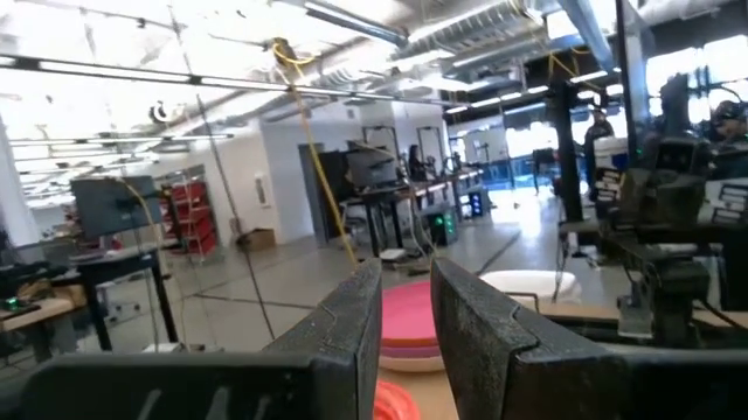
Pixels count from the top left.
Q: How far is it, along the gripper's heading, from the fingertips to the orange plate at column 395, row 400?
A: 17.7 centimetres in the pointing direction.
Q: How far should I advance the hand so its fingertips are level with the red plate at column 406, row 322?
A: Roughly 33.7 centimetres ahead of the tips.
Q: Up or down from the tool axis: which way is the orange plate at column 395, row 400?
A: Go down.
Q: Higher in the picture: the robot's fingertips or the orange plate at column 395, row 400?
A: In the picture, the robot's fingertips appear higher than the orange plate at column 395, row 400.
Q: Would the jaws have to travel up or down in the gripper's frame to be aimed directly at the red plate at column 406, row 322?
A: It's down in the gripper's frame.
